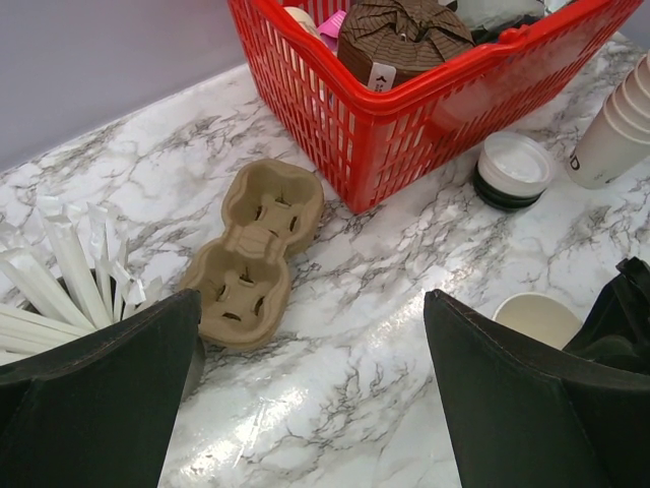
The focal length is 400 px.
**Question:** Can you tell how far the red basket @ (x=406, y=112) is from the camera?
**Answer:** around 12.3 inches

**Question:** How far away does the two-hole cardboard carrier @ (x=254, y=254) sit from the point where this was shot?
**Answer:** around 16.7 inches

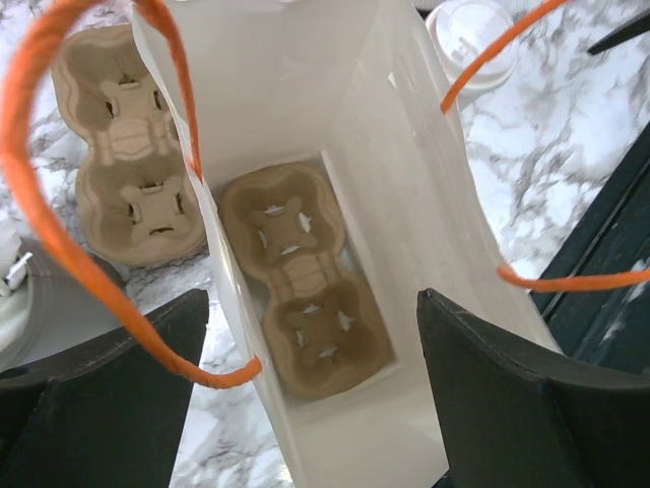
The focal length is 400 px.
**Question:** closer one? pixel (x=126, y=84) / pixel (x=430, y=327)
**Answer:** pixel (x=430, y=327)

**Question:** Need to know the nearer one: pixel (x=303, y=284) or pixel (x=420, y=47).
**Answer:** pixel (x=420, y=47)

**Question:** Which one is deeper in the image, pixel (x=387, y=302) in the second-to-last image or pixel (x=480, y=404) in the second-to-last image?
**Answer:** pixel (x=387, y=302) in the second-to-last image

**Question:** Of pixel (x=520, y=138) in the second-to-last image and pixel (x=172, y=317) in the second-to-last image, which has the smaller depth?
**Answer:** pixel (x=172, y=317) in the second-to-last image

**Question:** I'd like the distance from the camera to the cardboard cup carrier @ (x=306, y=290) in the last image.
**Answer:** around 14.4 inches

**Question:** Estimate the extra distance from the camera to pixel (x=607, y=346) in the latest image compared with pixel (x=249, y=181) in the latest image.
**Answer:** around 3.1 inches

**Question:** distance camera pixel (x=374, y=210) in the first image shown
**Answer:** around 20.8 inches

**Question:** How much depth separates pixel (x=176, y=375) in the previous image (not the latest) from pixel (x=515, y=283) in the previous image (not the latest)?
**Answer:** around 14.3 inches

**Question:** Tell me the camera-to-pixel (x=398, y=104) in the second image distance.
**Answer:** around 8.4 inches

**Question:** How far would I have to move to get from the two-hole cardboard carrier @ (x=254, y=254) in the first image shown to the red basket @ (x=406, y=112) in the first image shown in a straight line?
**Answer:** around 8.4 inches

